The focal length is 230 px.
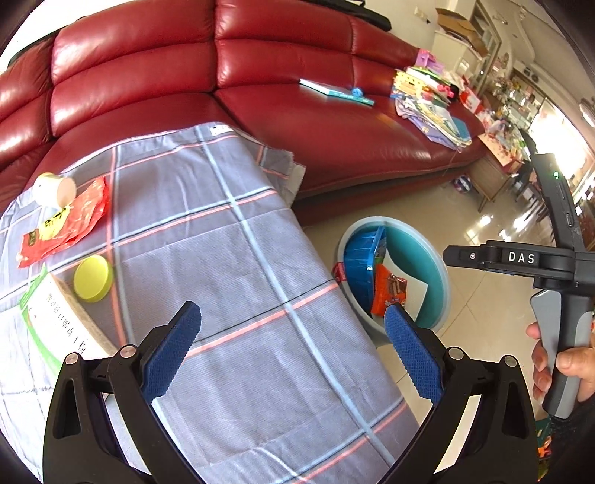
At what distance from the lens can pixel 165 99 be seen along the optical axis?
1.964 feet

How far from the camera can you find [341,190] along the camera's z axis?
2.177ft

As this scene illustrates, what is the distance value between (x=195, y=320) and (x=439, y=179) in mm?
1309

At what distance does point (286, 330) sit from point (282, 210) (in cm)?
15.1

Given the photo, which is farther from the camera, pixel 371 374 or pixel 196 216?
pixel 196 216

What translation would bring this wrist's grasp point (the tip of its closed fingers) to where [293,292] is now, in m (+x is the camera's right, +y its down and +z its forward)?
(0.004, 0.018, 0.104)

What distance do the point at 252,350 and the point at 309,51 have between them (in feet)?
3.801

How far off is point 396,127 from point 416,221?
1.824 feet

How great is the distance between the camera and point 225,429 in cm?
14.4

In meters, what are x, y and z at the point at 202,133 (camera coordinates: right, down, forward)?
(-0.166, -0.204, 0.373)

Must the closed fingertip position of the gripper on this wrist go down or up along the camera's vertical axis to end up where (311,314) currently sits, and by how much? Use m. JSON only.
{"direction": "down", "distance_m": 0.038}

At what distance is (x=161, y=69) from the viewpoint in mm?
553

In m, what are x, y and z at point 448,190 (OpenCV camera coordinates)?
(1.219, -0.397, 1.426)

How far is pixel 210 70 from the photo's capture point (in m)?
0.665

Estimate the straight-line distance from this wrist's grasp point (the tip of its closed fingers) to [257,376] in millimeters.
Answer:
103

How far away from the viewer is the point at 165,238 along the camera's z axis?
9.43 inches

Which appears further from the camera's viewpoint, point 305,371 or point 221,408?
point 305,371

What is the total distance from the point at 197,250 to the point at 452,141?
1.173 m

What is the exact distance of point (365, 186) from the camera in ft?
2.324

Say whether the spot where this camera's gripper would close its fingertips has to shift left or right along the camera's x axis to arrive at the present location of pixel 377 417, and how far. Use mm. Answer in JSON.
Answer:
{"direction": "right", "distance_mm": 88}

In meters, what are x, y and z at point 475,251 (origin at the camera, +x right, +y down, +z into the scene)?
(0.146, 0.007, 0.137)

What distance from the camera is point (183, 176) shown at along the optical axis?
0.990 feet

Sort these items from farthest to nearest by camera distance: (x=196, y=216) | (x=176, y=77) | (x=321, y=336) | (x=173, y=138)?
(x=176, y=77)
(x=173, y=138)
(x=196, y=216)
(x=321, y=336)

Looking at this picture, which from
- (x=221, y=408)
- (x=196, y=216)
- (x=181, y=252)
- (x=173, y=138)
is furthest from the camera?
(x=173, y=138)

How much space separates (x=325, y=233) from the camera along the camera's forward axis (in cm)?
92.3

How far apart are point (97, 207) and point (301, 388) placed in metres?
0.316

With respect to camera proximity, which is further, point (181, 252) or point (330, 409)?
point (181, 252)
